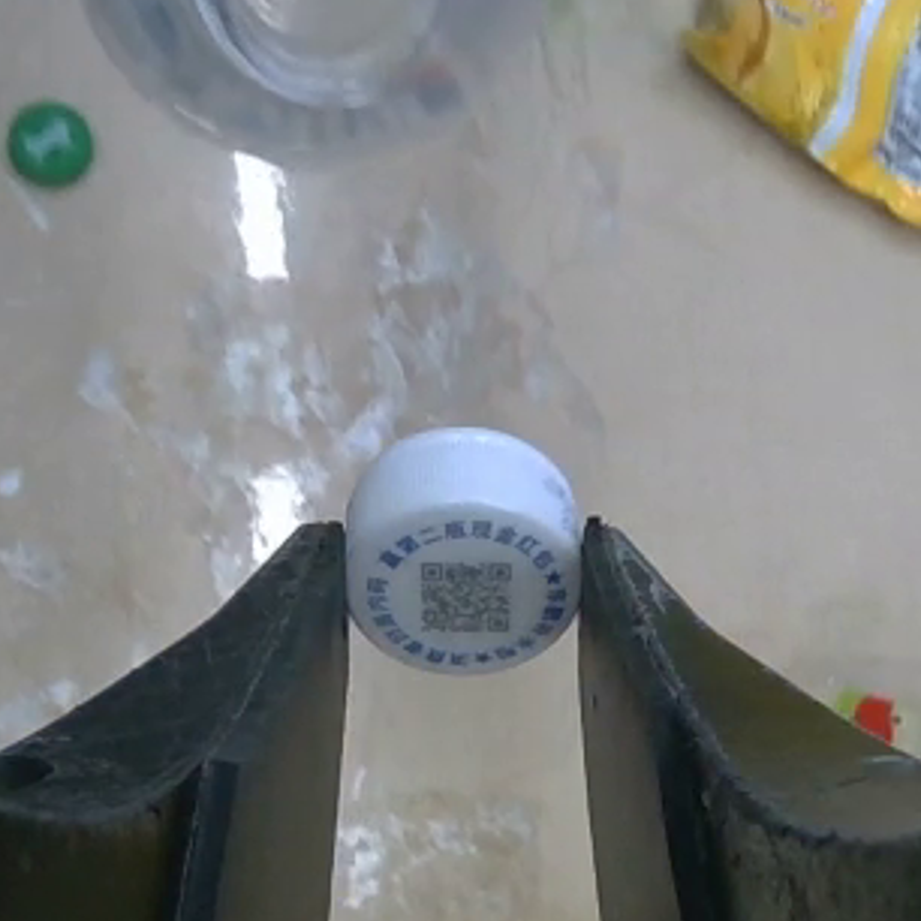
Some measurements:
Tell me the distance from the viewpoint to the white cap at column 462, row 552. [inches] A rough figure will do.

about 6 in

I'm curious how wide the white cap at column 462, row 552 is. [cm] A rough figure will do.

about 3 cm

